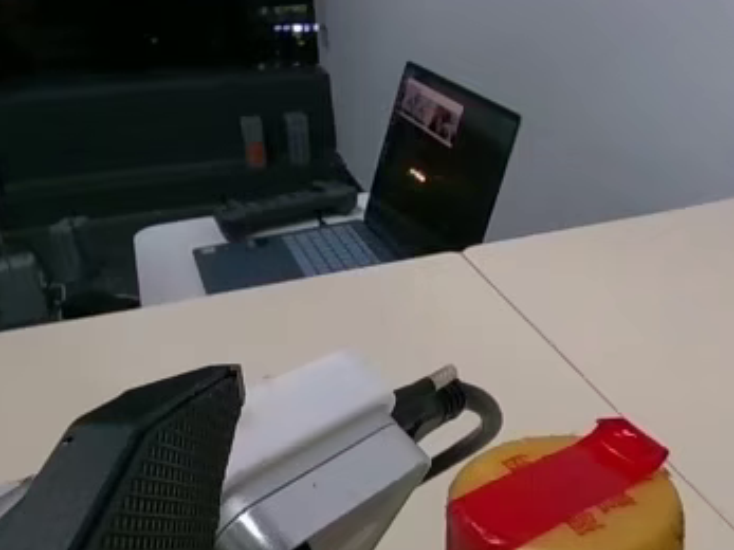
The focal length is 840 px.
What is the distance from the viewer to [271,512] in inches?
4.78

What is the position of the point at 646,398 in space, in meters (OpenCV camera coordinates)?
(0.166, 0.074, 0.480)

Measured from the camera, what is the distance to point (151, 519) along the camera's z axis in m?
0.075

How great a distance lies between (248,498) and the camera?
0.398ft

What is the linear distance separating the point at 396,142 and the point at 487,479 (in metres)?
0.957

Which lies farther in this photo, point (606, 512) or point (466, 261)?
point (466, 261)

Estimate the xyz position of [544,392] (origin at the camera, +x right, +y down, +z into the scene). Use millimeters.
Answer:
(108, 72, 497)

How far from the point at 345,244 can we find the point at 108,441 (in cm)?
89.7

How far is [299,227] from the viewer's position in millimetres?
1012

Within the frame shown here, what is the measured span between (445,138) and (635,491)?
91.7 cm

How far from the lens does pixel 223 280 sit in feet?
3.065

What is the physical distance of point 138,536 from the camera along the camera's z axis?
0.072 m

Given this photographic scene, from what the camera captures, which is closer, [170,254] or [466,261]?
[466,261]

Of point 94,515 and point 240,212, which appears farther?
point 240,212

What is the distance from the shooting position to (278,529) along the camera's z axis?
0.120 meters

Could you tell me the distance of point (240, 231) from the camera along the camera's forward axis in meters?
1.001

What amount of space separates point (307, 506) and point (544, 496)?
46mm
